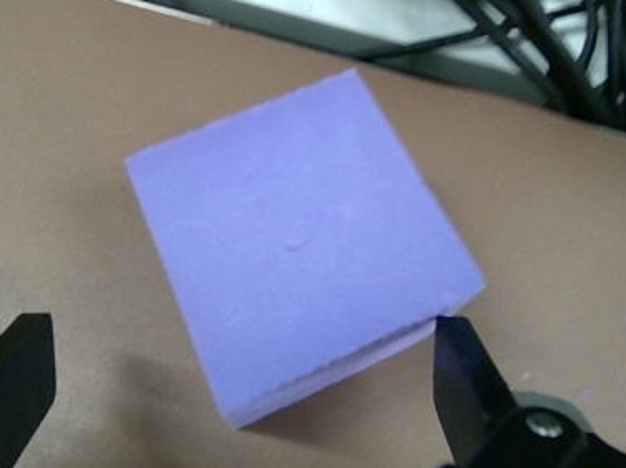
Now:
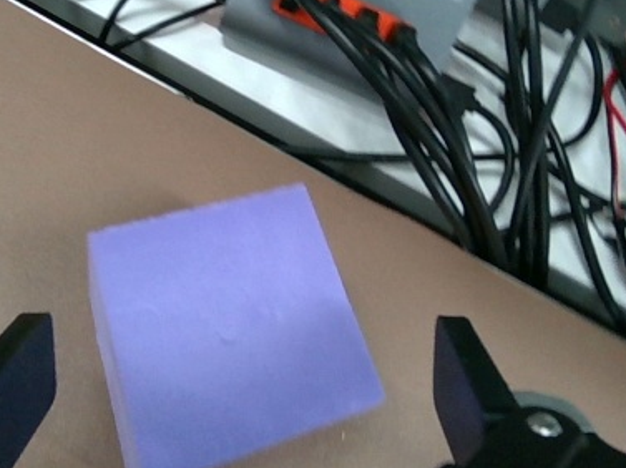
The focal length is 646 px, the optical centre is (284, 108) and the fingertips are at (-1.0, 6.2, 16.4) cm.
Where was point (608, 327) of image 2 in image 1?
out of view
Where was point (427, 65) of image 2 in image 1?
out of view
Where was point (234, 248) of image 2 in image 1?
[285, 148]
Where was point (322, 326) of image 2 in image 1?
[399, 216]
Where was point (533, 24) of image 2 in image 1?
out of view
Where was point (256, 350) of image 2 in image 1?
[325, 253]
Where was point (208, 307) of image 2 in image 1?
[265, 215]
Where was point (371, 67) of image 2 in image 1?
out of view
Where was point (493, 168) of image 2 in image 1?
[576, 24]
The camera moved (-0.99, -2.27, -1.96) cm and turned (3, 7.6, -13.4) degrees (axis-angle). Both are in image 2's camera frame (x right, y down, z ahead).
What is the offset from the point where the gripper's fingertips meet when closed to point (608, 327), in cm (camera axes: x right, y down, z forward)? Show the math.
Same point in image 1: out of view, so can't triangulate
Depth by eye ≈ 26.8 cm
Right of the camera ≈ 13.6 cm
Down from the camera ≈ 9.2 cm
Offset = (right, down, depth) − fingertips = (13.6, 9.2, 26.8) − (-1.0, 6.2, 16.4) = (14.6, 3.0, 10.4) cm
Is that point where the fingertips would close? no
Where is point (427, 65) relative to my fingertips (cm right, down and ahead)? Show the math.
Same point in image 1: out of view, so can't triangulate
Depth by eye ≈ 22.1 cm
Right of the camera = (x − centre x) × depth ÷ focal length = (427 − 284) × 22.1 ÷ 646 = 4.9 cm
Down from the camera = (y − centre y) × depth ÷ focal length = (65 − 108) × 22.1 ÷ 646 = -1.5 cm
Offset = (right, down, depth) − fingertips = (4.9, -1.5, 22.1) − (-1.0, 6.2, 16.4) = (5.9, -7.7, 5.7) cm
Is that point where the fingertips would close? no
